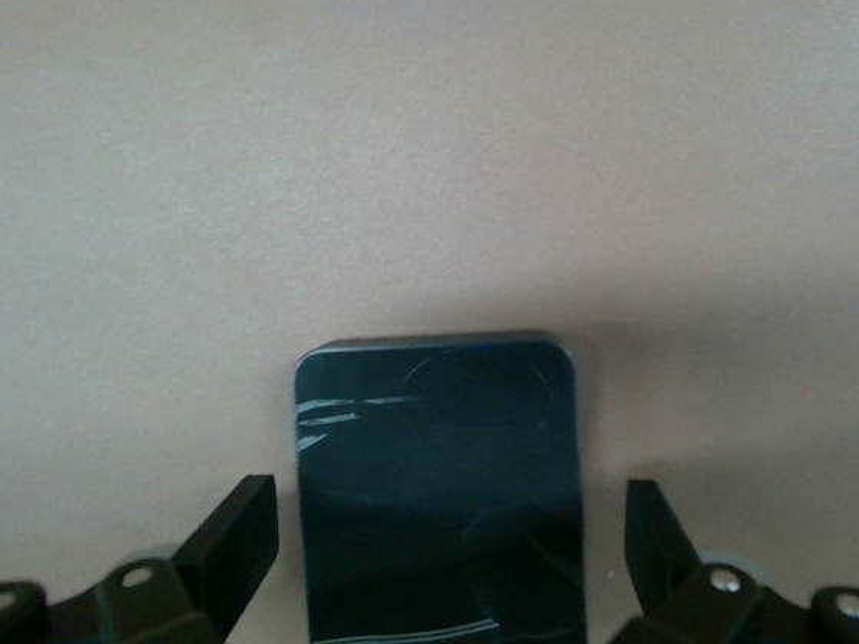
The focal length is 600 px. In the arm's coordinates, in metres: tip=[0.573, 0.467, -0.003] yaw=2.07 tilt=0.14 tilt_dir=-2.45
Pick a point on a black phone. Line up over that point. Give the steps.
Black phone: pixel (444, 491)
Where the gripper would land: (456, 494)
Offset right in the picture ≈ -0.002 m
Offset up in the picture ≈ 0.003 m
Picture right, in the arm's axes = (cos(yaw), sin(yaw)) = (cos(2.07), sin(2.07)) = (-0.479, 0.878)
Picture up, in the arm's axes = (-sin(yaw), cos(yaw)) = (-0.878, -0.479)
Move = offset right × picture right + offset up × picture up = -0.002 × (-0.479, 0.878) + 0.003 × (-0.878, -0.479) = (-0.002, -0.003) m
New position = tip + move = (0.573, 0.467) + (-0.002, -0.003) = (0.571, 0.464) m
Length of the move = √((-0.002)² + (-0.003)²) = 0.004 m
Lined up before moving (within 0.02 m)? 0.004 < 0.02, so yes
